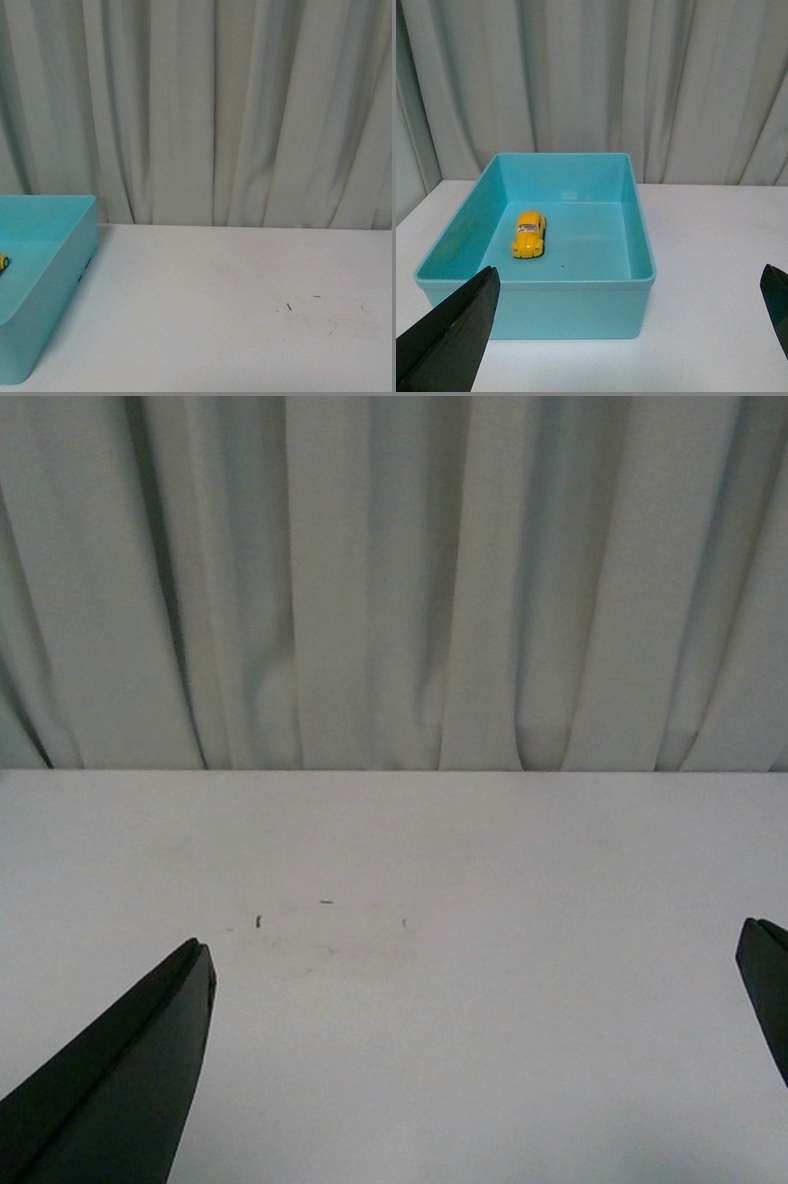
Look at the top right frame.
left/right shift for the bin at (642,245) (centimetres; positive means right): 4.3
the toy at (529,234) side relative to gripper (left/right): left
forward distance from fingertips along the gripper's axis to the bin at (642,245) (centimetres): 21.2
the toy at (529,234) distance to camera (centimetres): 47.6
